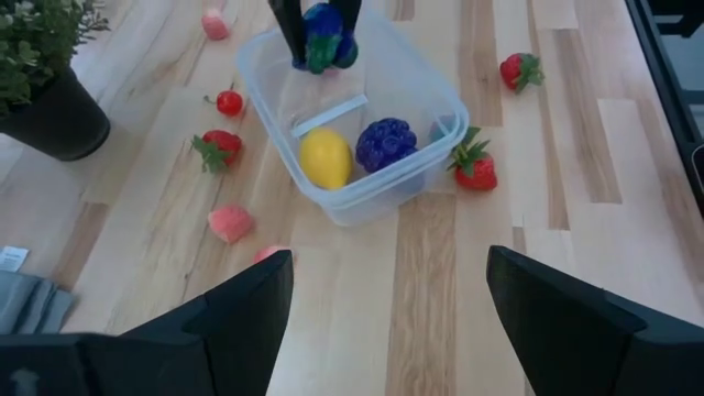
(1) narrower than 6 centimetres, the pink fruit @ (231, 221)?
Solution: Yes
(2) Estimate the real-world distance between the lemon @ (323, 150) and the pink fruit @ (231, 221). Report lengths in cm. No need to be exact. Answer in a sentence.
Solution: Between the lemon @ (323, 150) and the pink fruit @ (231, 221), the distance is 9 centimetres.
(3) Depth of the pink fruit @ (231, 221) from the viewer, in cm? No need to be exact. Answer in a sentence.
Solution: In camera coordinates, the pink fruit @ (231, 221) has a depth of 29 centimetres.
